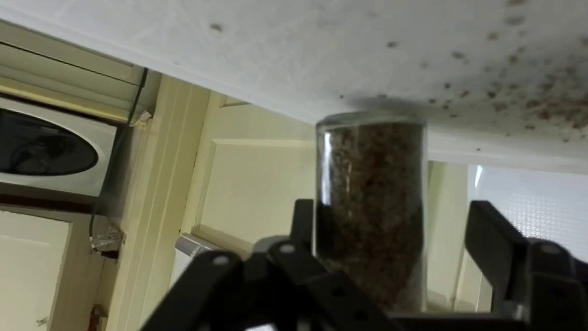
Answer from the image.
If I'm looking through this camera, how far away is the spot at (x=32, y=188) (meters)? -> Estimated at 1.39m.
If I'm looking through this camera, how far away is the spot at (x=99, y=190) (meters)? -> Estimated at 1.42m.
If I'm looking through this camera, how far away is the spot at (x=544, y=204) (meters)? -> Estimated at 0.28m.
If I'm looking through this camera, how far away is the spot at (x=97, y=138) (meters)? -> Estimated at 1.40m.
